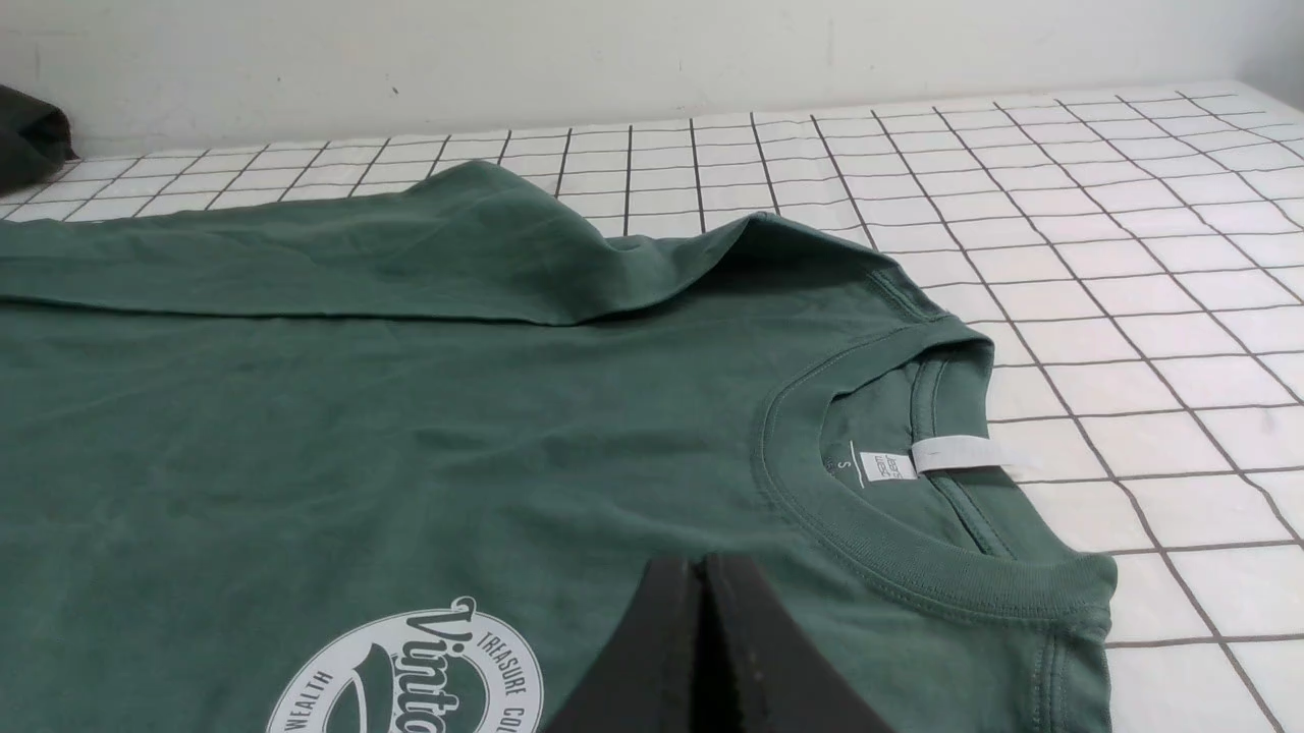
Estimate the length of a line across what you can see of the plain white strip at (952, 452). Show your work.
True span ≈ 3.8 cm
Opposite edges: (912, 456), (1005, 448)
Span in the image = √((1005 − 912)² + (456 − 448)²) = 93 px
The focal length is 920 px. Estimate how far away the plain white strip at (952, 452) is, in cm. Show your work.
Distance from the camera = focal length × true span ÷ span in the image = 920 × 3.8 ÷ 93 = 37.6 cm
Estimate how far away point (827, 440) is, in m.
0.385
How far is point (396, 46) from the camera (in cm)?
71.2
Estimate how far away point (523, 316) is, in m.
0.478
